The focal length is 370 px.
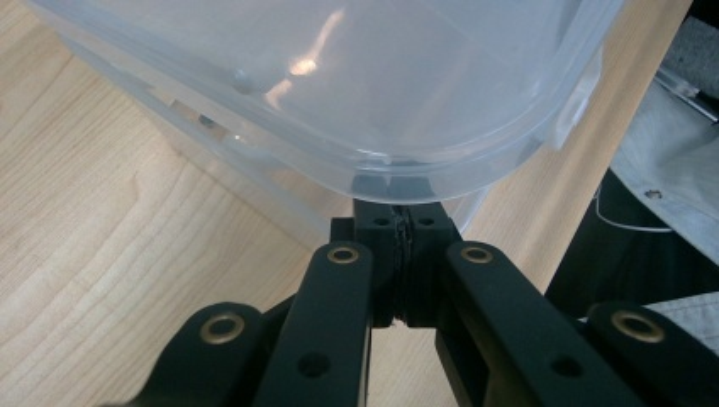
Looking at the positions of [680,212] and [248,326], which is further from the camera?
[680,212]

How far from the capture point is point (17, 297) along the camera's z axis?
202mm

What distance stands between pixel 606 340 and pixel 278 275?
189 millimetres

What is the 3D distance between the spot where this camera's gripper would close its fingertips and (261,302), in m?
0.141

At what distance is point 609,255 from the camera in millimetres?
273

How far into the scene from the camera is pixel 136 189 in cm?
22.5

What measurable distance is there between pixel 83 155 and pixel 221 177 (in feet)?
0.279

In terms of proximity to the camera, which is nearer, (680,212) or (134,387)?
(134,387)

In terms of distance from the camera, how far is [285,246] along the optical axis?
22.7 centimetres

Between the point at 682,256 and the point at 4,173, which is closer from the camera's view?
the point at 4,173

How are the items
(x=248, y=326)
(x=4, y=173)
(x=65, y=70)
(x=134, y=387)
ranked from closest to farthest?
(x=248, y=326) < (x=134, y=387) < (x=4, y=173) < (x=65, y=70)

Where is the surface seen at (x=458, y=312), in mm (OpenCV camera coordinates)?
(19, 21, 70)

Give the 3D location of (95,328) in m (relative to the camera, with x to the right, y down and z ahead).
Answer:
(-0.146, 0.069, 0.202)

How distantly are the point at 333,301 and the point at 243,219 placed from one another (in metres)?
0.177

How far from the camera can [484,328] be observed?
2.34 inches

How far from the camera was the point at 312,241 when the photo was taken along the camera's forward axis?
0.754 feet

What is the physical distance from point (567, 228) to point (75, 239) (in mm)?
314

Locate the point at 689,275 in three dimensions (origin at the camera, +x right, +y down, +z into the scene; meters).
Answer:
(0.215, 0.047, 0.239)

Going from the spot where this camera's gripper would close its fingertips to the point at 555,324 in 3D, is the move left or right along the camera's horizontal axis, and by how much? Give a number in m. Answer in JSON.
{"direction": "right", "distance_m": 0.026}

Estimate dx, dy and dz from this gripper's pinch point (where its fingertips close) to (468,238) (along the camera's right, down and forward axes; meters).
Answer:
(0.068, 0.028, 0.137)

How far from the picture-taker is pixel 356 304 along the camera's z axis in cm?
6.3

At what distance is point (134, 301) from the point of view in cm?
20.8

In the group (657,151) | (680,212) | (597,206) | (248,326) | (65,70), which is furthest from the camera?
(657,151)

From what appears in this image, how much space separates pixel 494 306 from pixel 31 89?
0.995 feet

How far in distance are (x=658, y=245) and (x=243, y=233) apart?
11.29 inches

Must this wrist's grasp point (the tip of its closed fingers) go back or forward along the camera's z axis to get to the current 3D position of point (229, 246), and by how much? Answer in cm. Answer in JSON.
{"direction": "forward", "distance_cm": 11.5}

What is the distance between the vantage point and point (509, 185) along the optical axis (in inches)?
10.22
